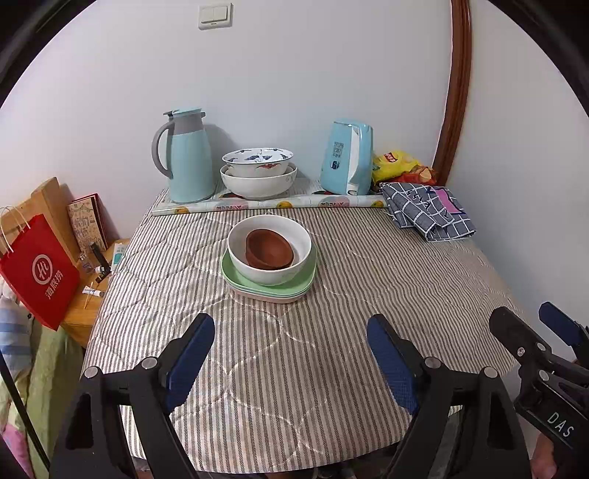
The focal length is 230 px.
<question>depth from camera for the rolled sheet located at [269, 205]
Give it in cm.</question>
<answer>51.7 centimeters.</answer>
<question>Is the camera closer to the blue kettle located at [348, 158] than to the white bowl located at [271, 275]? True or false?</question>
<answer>False.</answer>
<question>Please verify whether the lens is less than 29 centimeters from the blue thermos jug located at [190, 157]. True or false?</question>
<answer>False.</answer>
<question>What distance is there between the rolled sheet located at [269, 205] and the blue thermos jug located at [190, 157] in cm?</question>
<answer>22.8 centimeters.</answer>
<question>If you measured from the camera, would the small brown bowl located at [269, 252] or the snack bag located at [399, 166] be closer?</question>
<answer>The small brown bowl.</answer>
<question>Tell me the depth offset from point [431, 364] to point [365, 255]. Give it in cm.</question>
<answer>35.7 centimeters.</answer>
